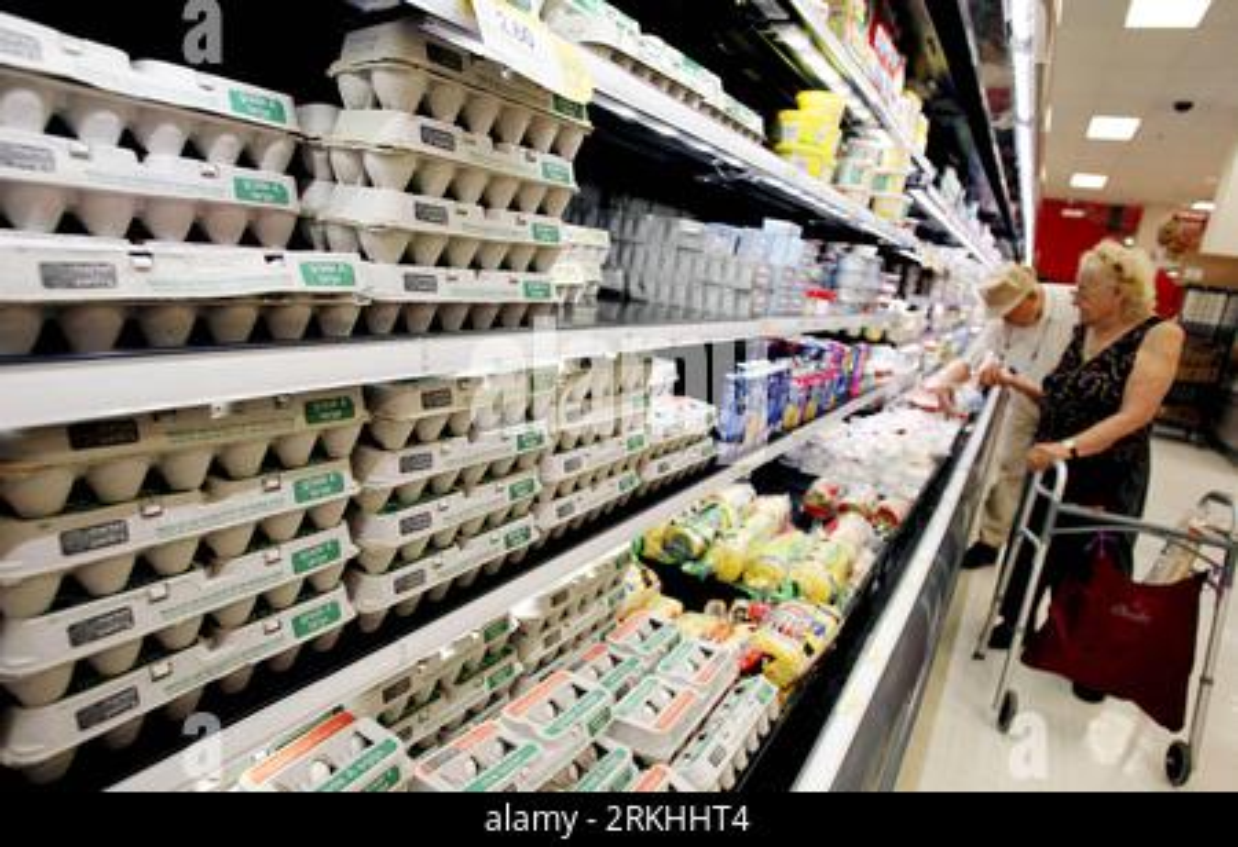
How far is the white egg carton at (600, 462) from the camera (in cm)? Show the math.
Edges: (541, 479), (647, 448)
True span ≈ 18.9 cm
Span in the image = sqrt((647 - 541)^2 + (479 - 448)^2) = 110 px
Focal length ≈ 710 px
Distance from the camera = focal length * true span / span in the image = 710 * 18.9 / 110 = 122.0 cm
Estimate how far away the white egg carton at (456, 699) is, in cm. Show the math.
Edges: (403, 741), (522, 667)
True span ≈ 22.6 cm
Span in the image = sqrt((522 - 403)^2 + (741 - 667)^2) = 140 px
Distance from the camera = focal length * true span / span in the image = 710 * 22.6 / 140 = 114.6 cm
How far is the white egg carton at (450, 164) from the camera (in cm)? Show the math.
Edges: (326, 140), (575, 181)
True span ≈ 29.4 cm
Span in the image = sqrt((575 - 326)^2 + (181 - 140)^2) = 252 px
Distance from the camera = focal length * true span / span in the image = 710 * 29.4 / 252 = 82.8 cm
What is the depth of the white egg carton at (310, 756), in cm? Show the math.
Edges: (236, 778), (410, 777)
True span ≈ 20.9 cm
Span in the image = sqrt((410 - 236)^2 + (778 - 777)^2) = 174 px
Distance from the camera = focal length * true span / span in the image = 710 * 20.9 / 174 = 85.3 cm
